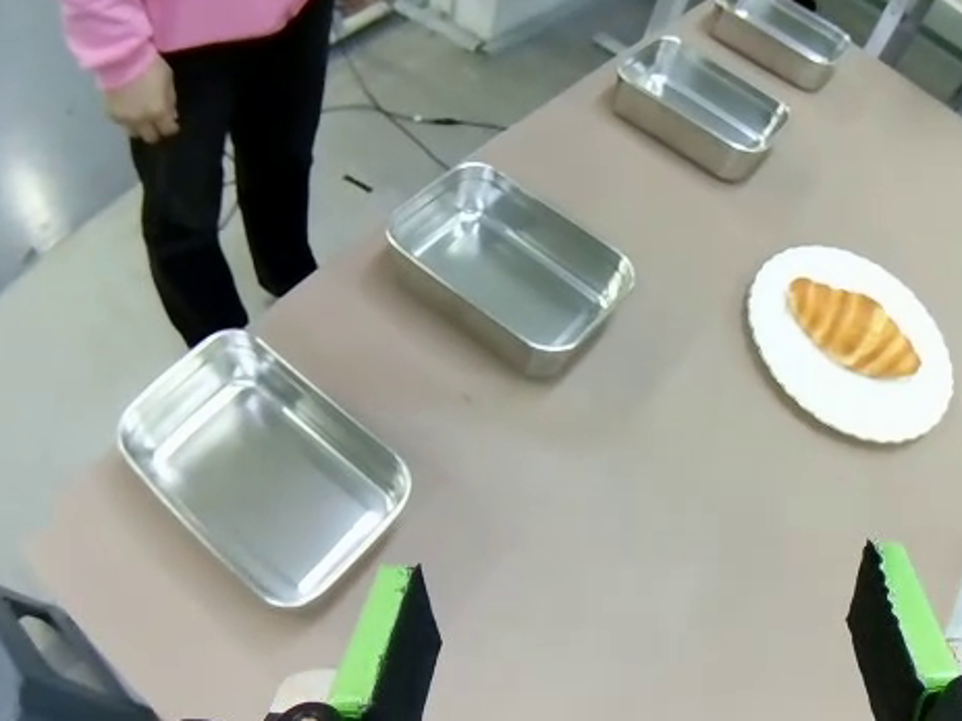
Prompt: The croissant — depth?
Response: Around 68.0 centimetres.

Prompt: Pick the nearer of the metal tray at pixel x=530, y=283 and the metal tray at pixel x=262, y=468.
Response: The metal tray at pixel x=262, y=468.

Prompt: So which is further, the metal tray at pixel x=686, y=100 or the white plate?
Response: The metal tray.

